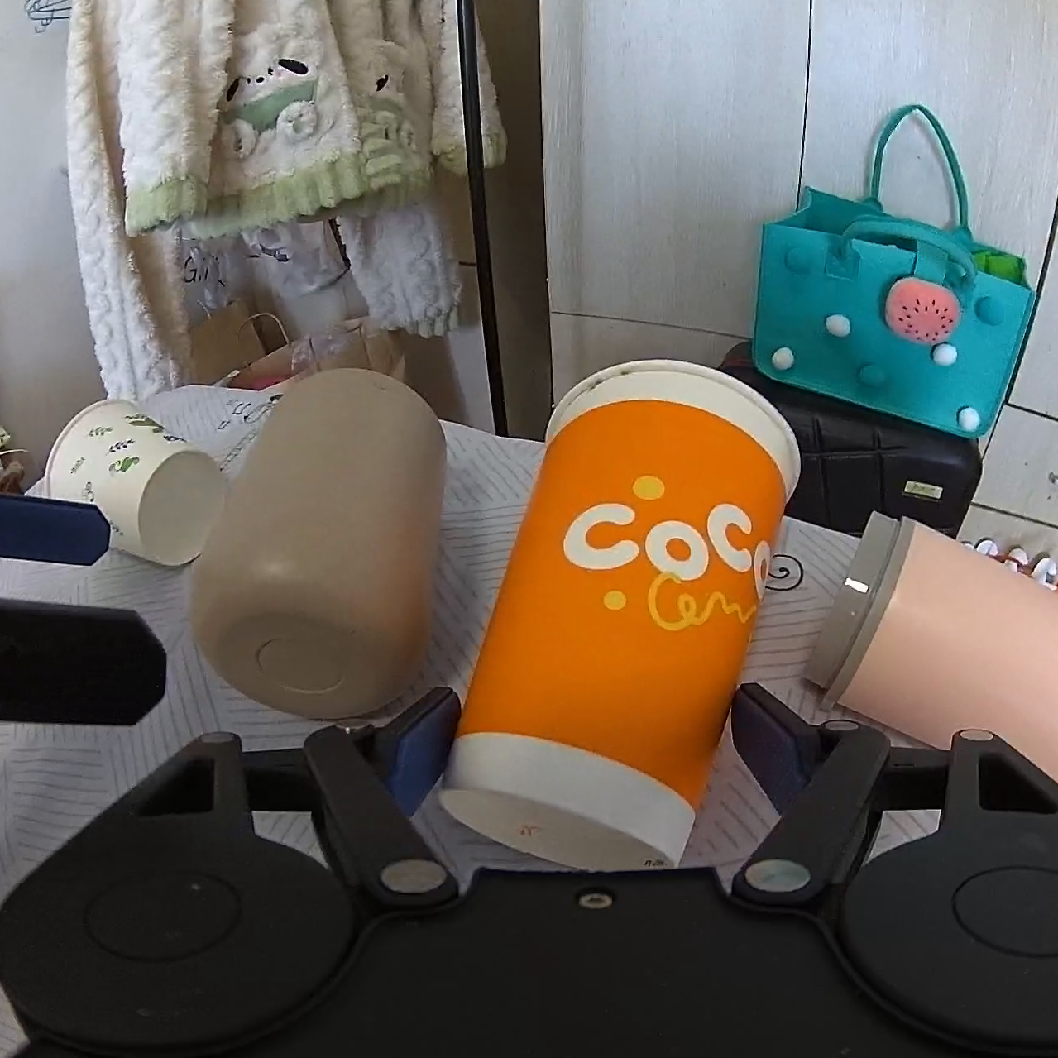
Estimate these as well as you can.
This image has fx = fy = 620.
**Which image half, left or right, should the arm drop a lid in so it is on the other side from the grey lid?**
left

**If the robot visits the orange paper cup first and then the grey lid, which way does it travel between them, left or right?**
right

